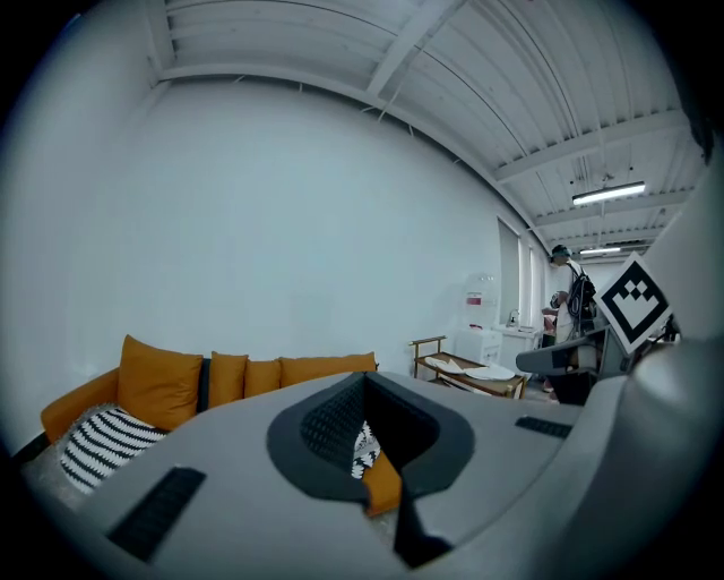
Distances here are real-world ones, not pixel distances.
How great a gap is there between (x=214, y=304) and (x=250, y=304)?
0.19 metres

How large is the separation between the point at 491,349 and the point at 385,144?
189.4 cm

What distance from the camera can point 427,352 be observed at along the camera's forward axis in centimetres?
124.3

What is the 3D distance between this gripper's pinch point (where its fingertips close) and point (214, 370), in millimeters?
884

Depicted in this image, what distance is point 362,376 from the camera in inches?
3.87

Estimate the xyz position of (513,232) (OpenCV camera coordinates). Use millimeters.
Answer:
(2648, -1008, 2340)

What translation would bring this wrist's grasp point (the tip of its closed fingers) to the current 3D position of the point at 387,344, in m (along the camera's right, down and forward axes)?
(0.165, 0.323, 1.022)

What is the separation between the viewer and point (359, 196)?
41.73 inches

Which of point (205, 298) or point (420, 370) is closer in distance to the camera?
point (205, 298)

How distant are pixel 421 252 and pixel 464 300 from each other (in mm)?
608

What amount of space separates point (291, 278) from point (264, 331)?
12.47 inches

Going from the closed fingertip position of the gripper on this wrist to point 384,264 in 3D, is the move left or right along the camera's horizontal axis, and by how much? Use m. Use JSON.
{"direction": "right", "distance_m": 0.138}

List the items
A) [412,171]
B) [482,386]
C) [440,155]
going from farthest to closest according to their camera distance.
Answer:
[440,155]
[412,171]
[482,386]

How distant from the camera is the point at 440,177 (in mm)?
1426

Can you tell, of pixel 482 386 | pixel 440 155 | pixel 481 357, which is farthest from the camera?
pixel 440 155

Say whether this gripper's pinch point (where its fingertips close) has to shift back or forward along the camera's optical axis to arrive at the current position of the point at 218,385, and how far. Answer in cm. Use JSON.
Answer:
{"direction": "forward", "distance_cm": 45.4}

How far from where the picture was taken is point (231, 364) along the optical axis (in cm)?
63.2

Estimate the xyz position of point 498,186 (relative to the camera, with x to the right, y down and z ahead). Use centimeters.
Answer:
(182.4, -139.3, 171.8)

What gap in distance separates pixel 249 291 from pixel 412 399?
93.1 cm

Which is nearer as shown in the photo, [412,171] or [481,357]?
[481,357]

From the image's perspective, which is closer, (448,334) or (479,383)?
(479,383)

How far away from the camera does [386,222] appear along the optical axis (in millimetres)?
1143

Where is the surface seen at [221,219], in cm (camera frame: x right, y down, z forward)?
(-74.7, -37.7, 71.5)

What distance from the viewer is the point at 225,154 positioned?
692mm

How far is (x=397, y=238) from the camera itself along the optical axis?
3.871 ft

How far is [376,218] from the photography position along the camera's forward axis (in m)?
1.11

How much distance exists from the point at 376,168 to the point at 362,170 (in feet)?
0.42
